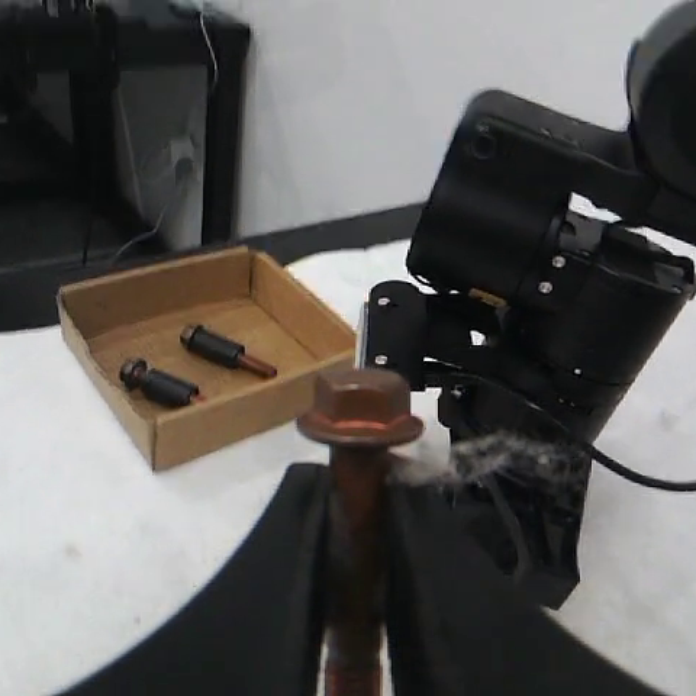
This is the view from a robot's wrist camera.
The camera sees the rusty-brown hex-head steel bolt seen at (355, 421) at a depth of 4 inches.
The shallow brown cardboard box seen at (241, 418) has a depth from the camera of 17 inches.
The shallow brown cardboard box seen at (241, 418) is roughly 7 inches across.
